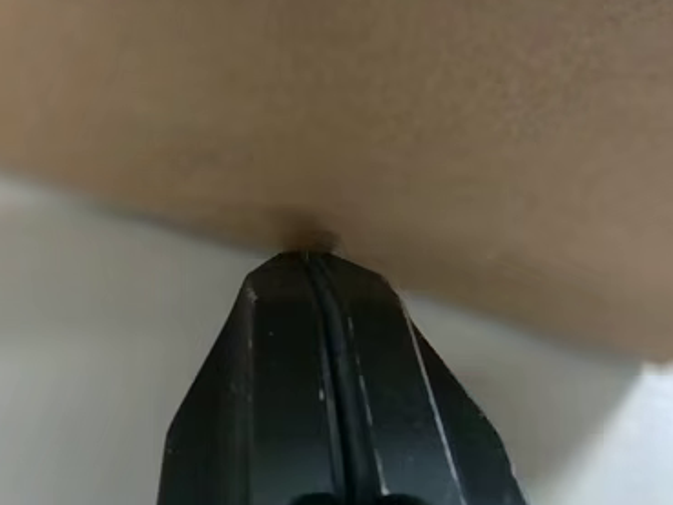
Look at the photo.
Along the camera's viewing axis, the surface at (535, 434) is 3.9 in out.
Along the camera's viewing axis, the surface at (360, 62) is 2.4 in out.
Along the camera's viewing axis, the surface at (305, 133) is 2.7 in out.
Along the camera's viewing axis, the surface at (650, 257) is 3.4 in out.
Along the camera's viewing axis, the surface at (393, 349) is 2.7 in out.
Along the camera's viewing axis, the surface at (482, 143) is 2.7 in out.
